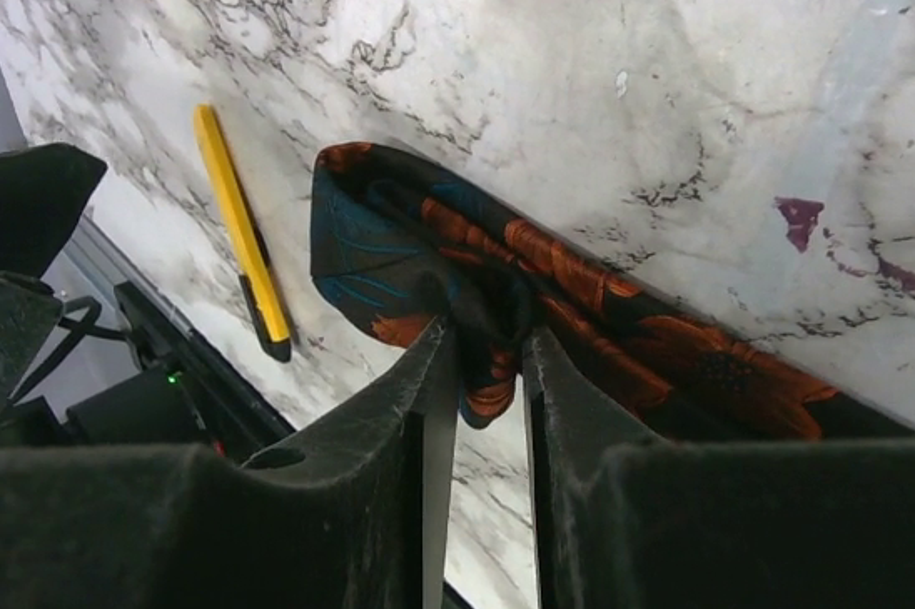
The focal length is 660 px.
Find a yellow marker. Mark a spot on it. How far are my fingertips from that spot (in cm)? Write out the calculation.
Where the fingertips would meet: at (493, 334), depth ≈ 14.9 cm
Yellow marker: at (256, 281), depth ≈ 25.0 cm
Ahead = object depth - fingertip depth = 25.0 - 14.9 = 10.1 cm
Right of the fingertips ≈ -9.5 cm
Down from the fingertips ≈ -0.7 cm
Straight-line distance = √(ahead² + right² + down²) = √(10.1² + (-9.5)² + (-0.7)²) = 13.9 cm
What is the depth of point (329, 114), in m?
0.187
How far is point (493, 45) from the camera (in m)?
0.136
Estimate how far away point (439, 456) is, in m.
0.112
